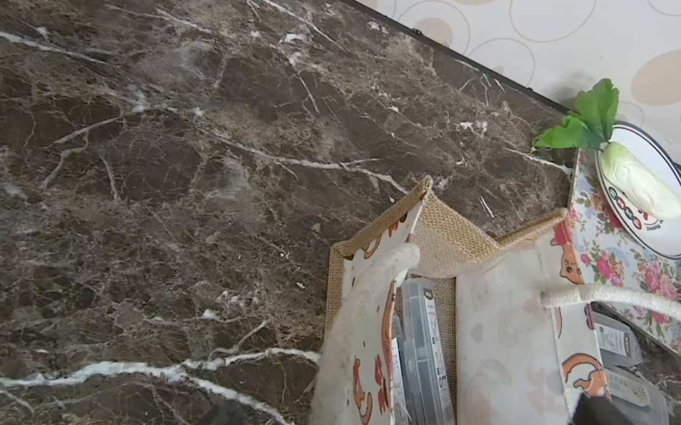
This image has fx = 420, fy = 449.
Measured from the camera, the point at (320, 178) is 40.0 centimeters away.
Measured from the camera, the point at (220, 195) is 36.7 centimeters away.
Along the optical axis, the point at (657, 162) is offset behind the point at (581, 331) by 29.5 centimeters.
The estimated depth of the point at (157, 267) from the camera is 33.4 centimeters.
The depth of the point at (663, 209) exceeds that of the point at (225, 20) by 6.7 centimeters.
